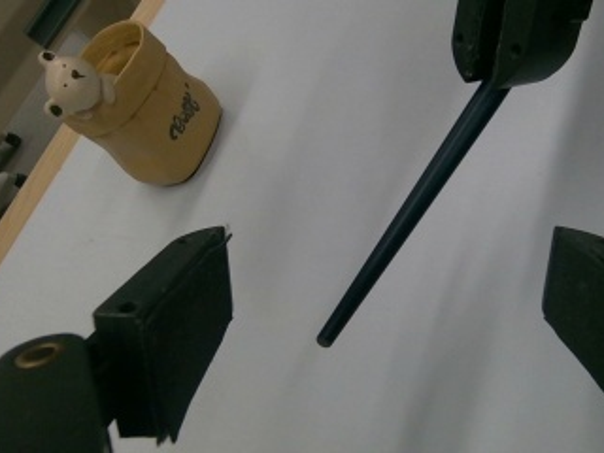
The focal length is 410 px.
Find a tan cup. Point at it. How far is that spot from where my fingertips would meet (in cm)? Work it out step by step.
Where the fingertips would meet: at (380, 253), depth ≈ 11.4 cm
Tan cup: at (155, 127), depth ≈ 25.4 cm
Ahead = object depth − fingertip depth = 25.4 − 11.4 = 14.0 cm
Right of the fingertips ≈ -12.8 cm
Down from the fingertips ≈ -6.9 cm
Total distance = √(ahead² + right² + down²) = √(14.0² + (-12.8)² + (-6.9)²) = 20.2 cm
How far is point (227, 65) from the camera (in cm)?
32.8
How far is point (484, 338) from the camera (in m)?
0.17
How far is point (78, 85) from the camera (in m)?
0.21
